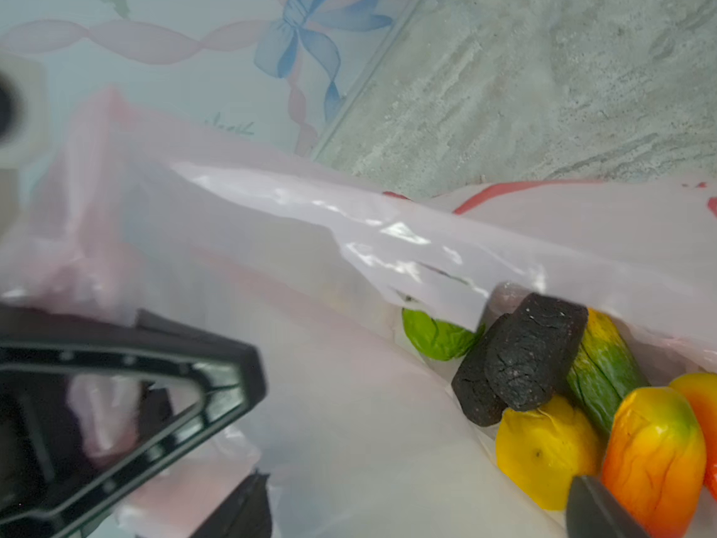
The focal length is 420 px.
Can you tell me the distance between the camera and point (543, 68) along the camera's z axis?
36.5 cm

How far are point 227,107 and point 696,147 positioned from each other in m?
0.47

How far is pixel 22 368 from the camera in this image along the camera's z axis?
124 mm

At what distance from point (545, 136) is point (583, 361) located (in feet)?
0.62

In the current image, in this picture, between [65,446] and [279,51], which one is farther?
[279,51]

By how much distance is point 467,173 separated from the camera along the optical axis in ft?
1.31

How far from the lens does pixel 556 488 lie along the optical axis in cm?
25.3

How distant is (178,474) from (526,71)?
0.39 meters

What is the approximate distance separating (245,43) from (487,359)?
404 millimetres

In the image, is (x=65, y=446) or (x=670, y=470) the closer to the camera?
(x=65, y=446)

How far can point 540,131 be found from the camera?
0.36 metres

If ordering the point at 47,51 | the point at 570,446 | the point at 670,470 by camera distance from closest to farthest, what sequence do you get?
the point at 670,470 → the point at 570,446 → the point at 47,51

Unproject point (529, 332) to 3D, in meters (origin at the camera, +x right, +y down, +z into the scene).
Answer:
(0.109, 0.038, 0.256)

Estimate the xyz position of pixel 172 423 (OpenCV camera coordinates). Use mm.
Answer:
(-51, 40, 129)

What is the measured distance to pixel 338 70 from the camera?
1.821 ft

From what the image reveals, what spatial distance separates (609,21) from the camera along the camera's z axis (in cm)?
33.3

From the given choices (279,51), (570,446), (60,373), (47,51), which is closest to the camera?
(60,373)

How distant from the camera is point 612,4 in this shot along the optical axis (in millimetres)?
334

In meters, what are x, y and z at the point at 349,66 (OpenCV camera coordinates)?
(-0.010, -0.250, 0.560)

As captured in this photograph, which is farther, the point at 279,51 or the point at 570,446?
the point at 279,51

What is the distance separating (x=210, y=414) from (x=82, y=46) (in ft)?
1.33

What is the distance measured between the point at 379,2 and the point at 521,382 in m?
0.47

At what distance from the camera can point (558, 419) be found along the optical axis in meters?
0.26
